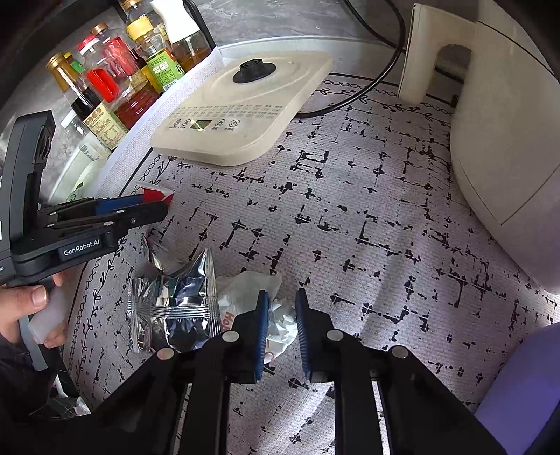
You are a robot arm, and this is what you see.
<question>What is the range offset of the surface at <232, 205> behind the surface at <233, 286>? Give it in cm. Answer in a sentence.</question>
<answer>The surface at <232, 205> is farther by 4.4 centimeters.</answer>
<question>How far away from the viewer does the surface at <379, 219> sit? Give it in cm. Tell me briefly.</question>
<answer>Maybe 13.7 centimeters.</answer>
<question>The surface at <205, 263> from the surface at <453, 278>, distance? Give it in cm. Tell me briefly.</question>
<answer>Looks like 16.3 centimeters.</answer>
<question>distance between the surface at <379, 219> and the surface at <265, 280>? Give it in cm. Tell me briefly.</question>
<answer>approx 8.7 centimeters</answer>
<question>distance camera the surface at <453, 278>
Give it in cm. Tell me briefly.</question>
<answer>About 10.9 centimeters.</answer>
<question>How far is the surface at <437, 237> from me, looking through this camera? Give it in cm. Tell me briefly.</question>
<answer>Around 12.2 centimeters.</answer>
